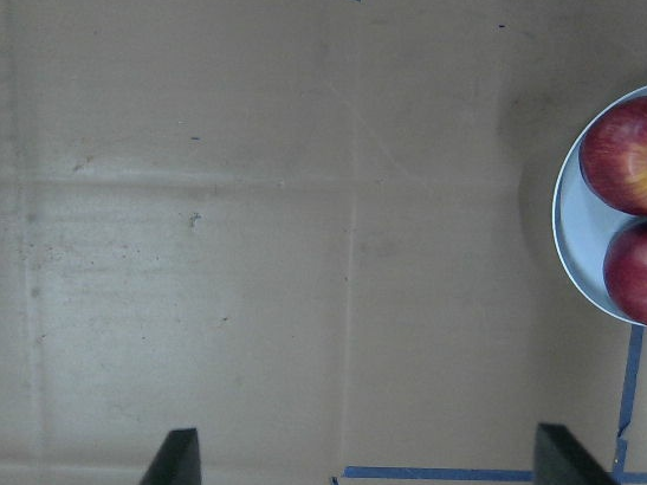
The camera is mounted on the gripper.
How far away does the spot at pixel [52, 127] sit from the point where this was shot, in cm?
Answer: 40.5 cm
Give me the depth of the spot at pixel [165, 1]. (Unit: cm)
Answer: 39.2 cm
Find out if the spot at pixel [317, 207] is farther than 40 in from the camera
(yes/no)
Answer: no
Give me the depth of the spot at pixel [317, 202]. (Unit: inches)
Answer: 16.4 in
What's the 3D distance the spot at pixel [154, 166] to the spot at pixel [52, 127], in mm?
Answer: 79 mm
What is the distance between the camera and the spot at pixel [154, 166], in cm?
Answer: 41.1 cm
